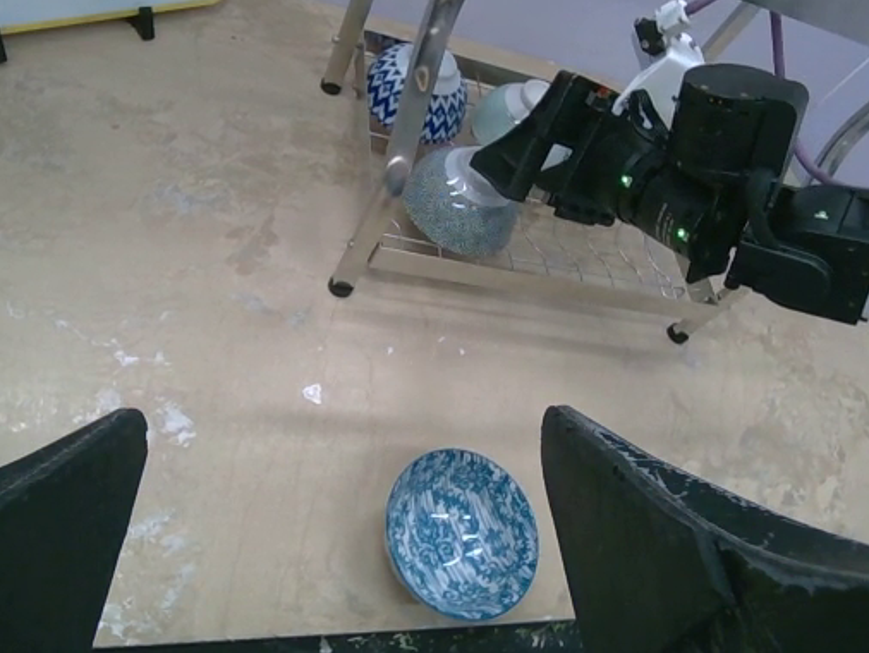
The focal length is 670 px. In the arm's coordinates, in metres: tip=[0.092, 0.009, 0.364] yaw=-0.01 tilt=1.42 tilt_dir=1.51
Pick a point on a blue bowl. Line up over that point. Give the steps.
Blue bowl: at (461, 518)
Where the gripper would land: (185, 630)
Error right in the image: about 0.196 m
Error up in the image: about 0.085 m
Image right, in the arm's axes = (cos(yaw), sin(yaw)) = (cos(-0.01), sin(-0.01)) = (1.000, -0.010)
Image up, in the arm's axes = (-sin(yaw), cos(yaw)) = (0.010, 1.000)
Move = error right * image right + error up * image up = 0.196 * (1.000, -0.010) + 0.085 * (0.010, 1.000) = (0.197, 0.083) m
Target = tip + move = (0.092, 0.009) + (0.197, 0.083) = (0.289, 0.092) m
Distance to move = sqrt(0.197^2 + 0.083^2) = 0.214 m
Lined up before the move (within 0.02 m)? 0.214 >= 0.02, so no
